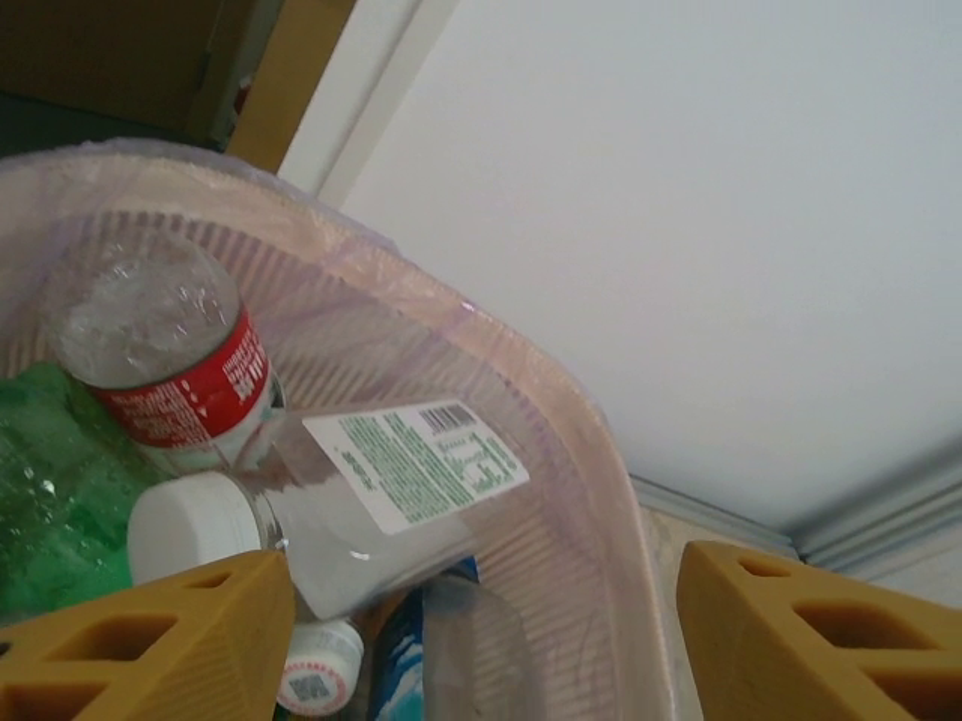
Looking down the gripper's axis, the fingertips are behind the red-label bottle at 173,353 by 11.3 cm.
Looking down the gripper's axis, the fingertips are behind the white-label bottle at 406,481 by 9.8 cm.
Looking down the gripper's axis, the fingertips are behind the bin at 541,496 by 15.1 cm.
The side offset from the fingertips to the white-label bottle at 406,481 works out to 2.6 cm to the left.
